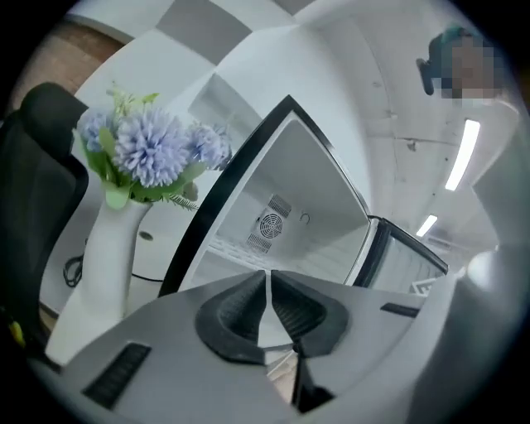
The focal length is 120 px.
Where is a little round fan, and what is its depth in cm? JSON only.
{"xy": [269, 225], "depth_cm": 40.5}
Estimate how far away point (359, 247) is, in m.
0.309
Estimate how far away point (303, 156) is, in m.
0.225
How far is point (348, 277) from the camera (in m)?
0.293
